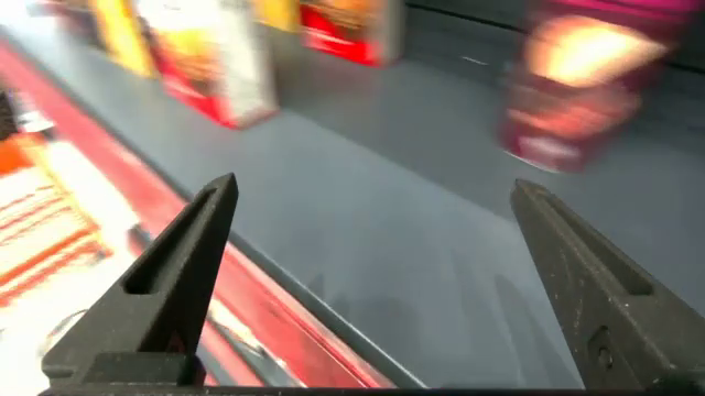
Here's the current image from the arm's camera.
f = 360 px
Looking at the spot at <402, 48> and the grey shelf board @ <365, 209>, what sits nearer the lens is the grey shelf board @ <365, 209>.
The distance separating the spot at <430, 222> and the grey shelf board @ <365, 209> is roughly 41 millimeters.
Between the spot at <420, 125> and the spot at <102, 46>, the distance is 373 millimeters.
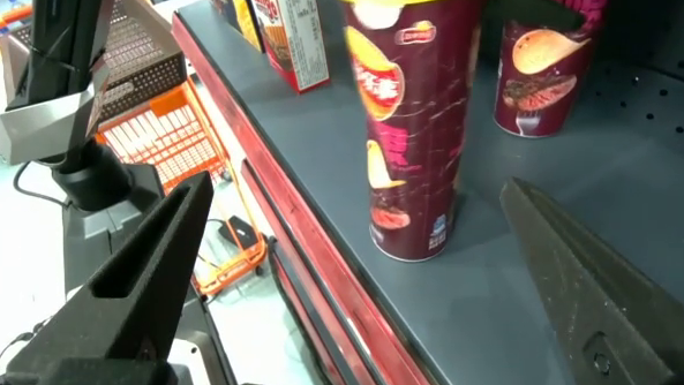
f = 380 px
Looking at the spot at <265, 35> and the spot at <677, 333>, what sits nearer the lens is the spot at <677, 333>.
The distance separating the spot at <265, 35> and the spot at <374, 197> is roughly 324 millimeters.
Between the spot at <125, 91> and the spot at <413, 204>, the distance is 711 millimeters.
